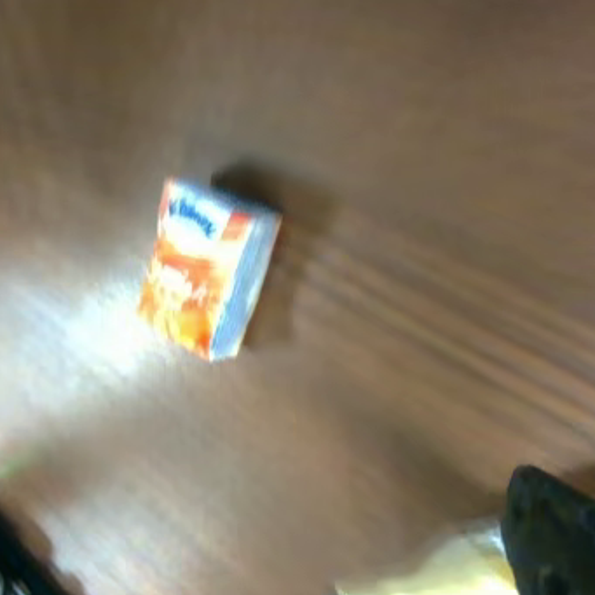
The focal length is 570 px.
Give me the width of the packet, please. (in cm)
5 cm

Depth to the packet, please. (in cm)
24 cm

